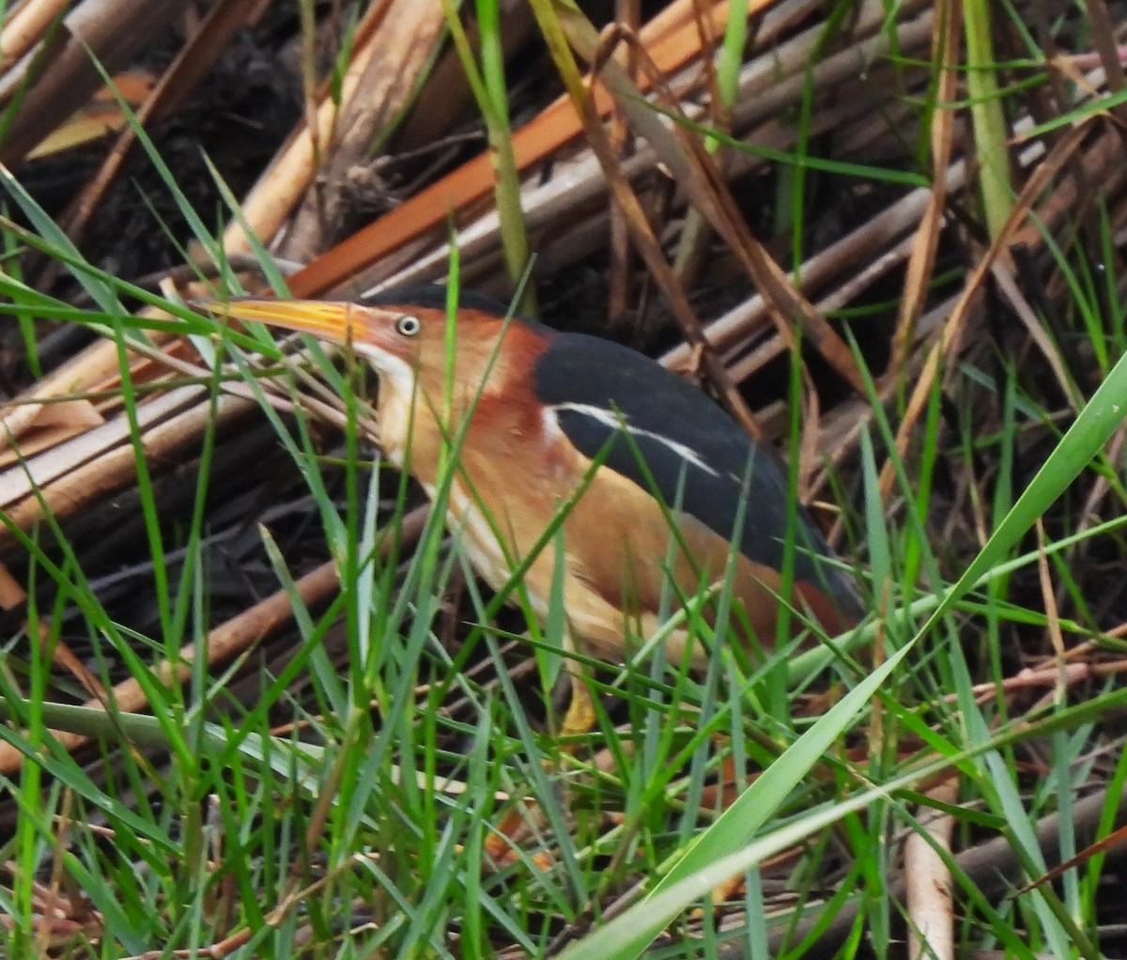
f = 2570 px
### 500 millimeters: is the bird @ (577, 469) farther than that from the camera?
yes

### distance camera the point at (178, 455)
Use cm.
approximately 79.1 centimeters

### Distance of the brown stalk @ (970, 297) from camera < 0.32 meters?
no

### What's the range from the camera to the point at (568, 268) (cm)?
approximately 88.2 centimeters

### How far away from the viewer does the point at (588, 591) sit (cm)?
approximately 79.1 centimeters

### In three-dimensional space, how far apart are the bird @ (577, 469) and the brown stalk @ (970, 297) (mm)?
approximately 130 millimeters

